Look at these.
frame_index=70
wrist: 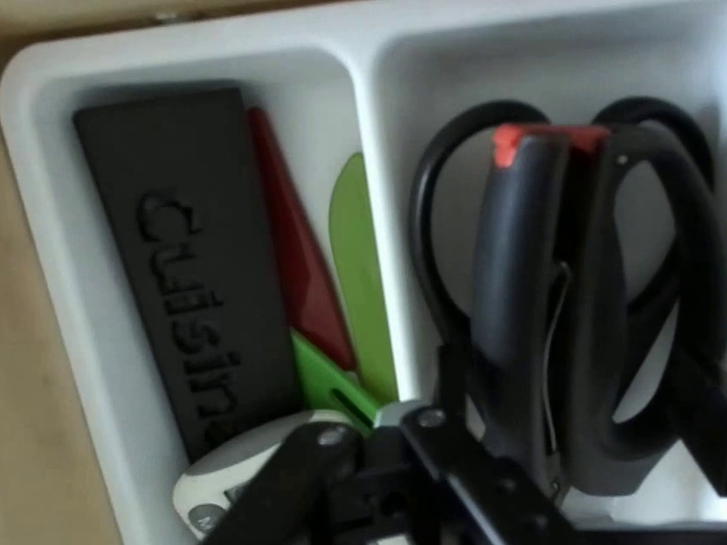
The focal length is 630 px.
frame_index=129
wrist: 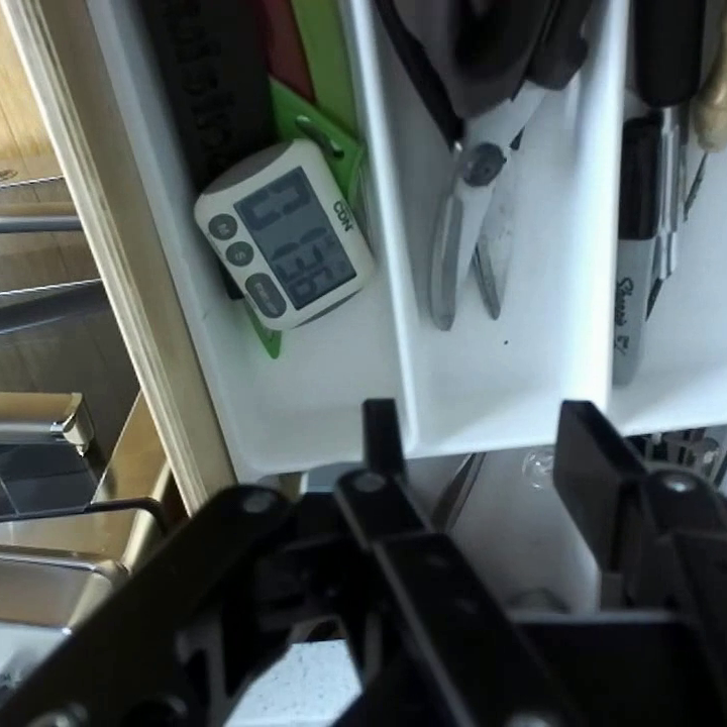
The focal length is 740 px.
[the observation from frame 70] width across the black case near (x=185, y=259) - 4.4 cm
